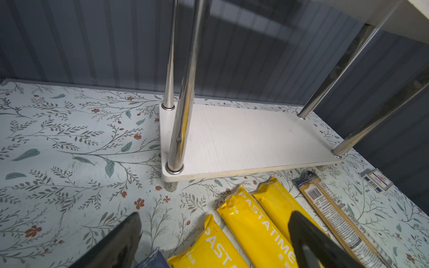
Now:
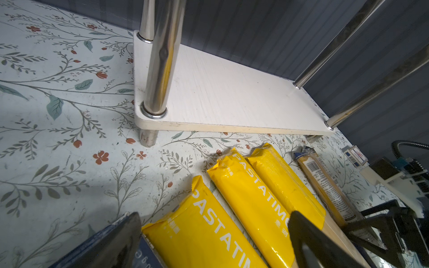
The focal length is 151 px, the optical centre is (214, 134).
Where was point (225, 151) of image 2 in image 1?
[233, 189]
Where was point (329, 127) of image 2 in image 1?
[336, 156]
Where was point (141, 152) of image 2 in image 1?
[166, 196]
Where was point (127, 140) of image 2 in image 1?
[156, 187]
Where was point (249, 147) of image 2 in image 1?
[256, 183]
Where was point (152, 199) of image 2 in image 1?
[175, 235]
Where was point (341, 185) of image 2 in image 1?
[358, 214]
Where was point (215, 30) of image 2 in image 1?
[222, 79]
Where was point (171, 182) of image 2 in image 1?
[189, 220]
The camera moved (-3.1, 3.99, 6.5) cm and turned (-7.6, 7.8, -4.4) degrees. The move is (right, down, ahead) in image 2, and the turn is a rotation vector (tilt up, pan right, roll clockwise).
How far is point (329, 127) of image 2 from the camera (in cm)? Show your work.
Same point in image 1: (336, 156)
Lens distortion: small
Corrected for the turn = (336, 156) rotated by (7.6, -7.8, 4.4) degrees = (303, 142)
Parallax in x = 303 - 329 = -26 px
Pixels from centre = 303 - 214 = 89 px
Depth = (focal length * move right - pixels from centre * move ahead) / parallax = (151 * (-3.1) - 89 * 6.5) / (-26) = (-468.1 - 578.5) / (-26) = -1046.6 / (-26) = 40.3 cm
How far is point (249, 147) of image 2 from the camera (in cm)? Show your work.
Same point in image 1: (256, 183)
Lens distortion: small
Corrected for the turn = (256, 183) rotated by (7.6, -7.8, 4.4) degrees = (231, 163)
Parallax in x = 231 - 249 = -18 px
Pixels from centre = 231 - 214 = 17 px
Depth = (focal length * move right - pixels from centre * move ahead) / parallax = (151 * (-3.1) - 17 * 6.5) / (-18) = (-468.1 - 110.5) / (-18) = -578.6 / (-18) = 32.1 cm
